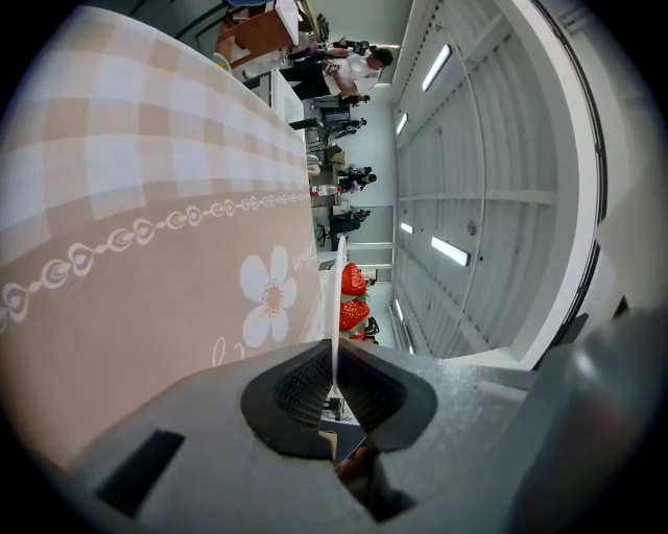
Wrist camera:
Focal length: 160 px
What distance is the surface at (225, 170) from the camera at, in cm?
15.1 cm
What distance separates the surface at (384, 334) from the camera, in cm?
454.0 cm
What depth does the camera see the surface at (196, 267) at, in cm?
12.4 cm
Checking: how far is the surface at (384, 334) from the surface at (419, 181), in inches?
179.9 in
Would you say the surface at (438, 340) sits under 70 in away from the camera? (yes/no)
no
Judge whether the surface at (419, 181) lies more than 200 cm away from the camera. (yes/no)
yes
